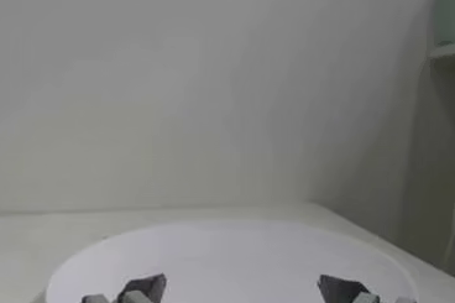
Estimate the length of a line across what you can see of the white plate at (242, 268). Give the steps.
True size ≈ 30.9 cm
Opposite edges: (48, 285), (395, 262)
Apparent size = √((395 - 48)² + (285 - 262)²) = 348 px
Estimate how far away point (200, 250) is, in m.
0.48
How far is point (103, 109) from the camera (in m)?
0.66
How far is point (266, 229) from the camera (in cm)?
50.9
